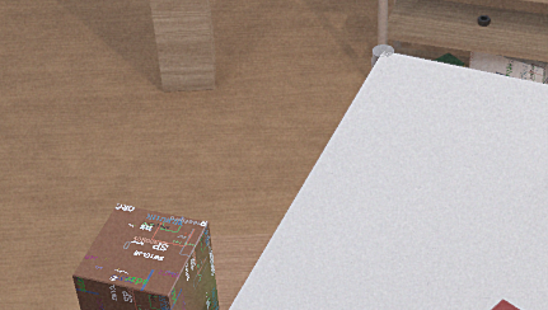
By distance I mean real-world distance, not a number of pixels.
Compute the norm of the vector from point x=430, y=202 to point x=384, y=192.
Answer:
2.9 cm
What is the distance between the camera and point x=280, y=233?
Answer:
67.5 cm
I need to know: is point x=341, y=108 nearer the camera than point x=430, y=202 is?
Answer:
no
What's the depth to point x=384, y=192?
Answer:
69.7 cm
